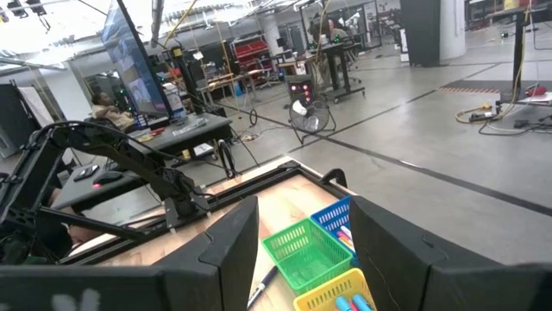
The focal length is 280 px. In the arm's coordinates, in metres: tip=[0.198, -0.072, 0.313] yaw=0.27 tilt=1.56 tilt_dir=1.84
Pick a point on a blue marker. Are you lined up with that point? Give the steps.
Blue marker: pixel (357, 296)
Spot straight below the gripper: below the image
Offset right in the image ≈ 0.049 m
Offset up in the image ≈ 0.210 m
Image right, in the arm's axes = (cos(yaw), sin(yaw)) = (cos(0.27), sin(0.27)) = (0.964, 0.267)
Image up, in the arm's axes = (-sin(yaw), cos(yaw)) = (-0.267, 0.964)
Move = offset right × image right + offset up × image up = 0.049 × (0.964, 0.267) + 0.210 × (-0.267, 0.964) = (-0.009, 0.216) m
New position = tip + move = (0.198, -0.072) + (-0.009, 0.216) = (0.189, 0.144) m
Distance to move = √((-0.009)² + 0.216²) = 0.216 m
Lined up (within 0.02 m)? 0.216 ≥ 0.02, so no
